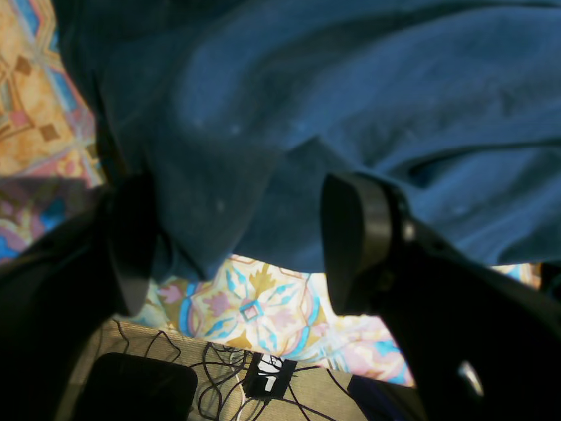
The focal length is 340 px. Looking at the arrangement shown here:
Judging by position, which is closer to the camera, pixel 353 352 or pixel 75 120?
pixel 75 120

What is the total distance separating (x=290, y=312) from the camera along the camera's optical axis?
0.683 feet

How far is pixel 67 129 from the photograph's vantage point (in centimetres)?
16.3

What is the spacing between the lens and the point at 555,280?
0.232 m

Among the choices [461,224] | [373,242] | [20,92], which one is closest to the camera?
[373,242]

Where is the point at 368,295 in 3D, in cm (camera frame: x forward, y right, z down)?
(9.0, 2.3, 2.2)

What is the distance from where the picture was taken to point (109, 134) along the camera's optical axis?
6.61 inches

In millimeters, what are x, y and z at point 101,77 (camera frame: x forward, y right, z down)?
(153, -85, -63)

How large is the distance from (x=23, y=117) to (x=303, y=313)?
0.189 metres

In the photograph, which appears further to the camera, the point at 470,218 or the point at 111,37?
the point at 470,218

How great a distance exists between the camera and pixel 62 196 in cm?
16.7

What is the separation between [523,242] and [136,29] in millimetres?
250

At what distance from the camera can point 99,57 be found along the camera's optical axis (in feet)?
0.512

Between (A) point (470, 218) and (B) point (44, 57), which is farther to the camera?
(A) point (470, 218)

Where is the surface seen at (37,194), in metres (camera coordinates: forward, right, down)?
(0.163, -0.126, -0.008)

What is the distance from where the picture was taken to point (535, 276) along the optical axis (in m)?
0.234

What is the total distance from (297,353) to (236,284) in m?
0.065

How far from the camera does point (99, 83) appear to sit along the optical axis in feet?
0.507

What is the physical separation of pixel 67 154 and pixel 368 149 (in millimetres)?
157

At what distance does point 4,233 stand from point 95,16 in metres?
0.119

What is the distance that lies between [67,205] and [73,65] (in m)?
0.071

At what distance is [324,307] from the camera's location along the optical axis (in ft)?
0.712

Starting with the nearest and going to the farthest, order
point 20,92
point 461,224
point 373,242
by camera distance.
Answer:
point 373,242
point 20,92
point 461,224
